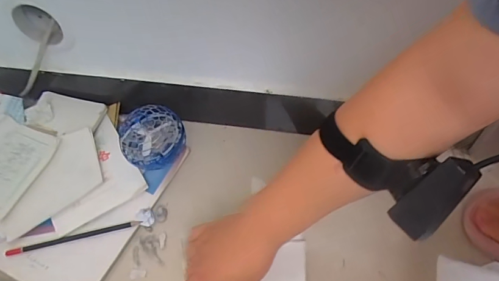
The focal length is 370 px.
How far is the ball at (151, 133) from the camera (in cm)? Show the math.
Edges: (119, 137), (186, 137)
Physical span across the view ≈ 9.6 cm
Span in the image = 186 − 119 = 67 px
Distance = focal length × physical span ÷ span in the image = 370 × 9.6 ÷ 67 = 53.0 cm
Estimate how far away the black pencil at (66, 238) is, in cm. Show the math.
Edges: (4, 254), (142, 221)
Physical span across the view ≈ 18.7 cm
Span in the image = √((142 − 4)² + (254 − 221)²) = 142 px
Distance = focal length × physical span ÷ span in the image = 370 × 18.7 ÷ 142 = 48.7 cm
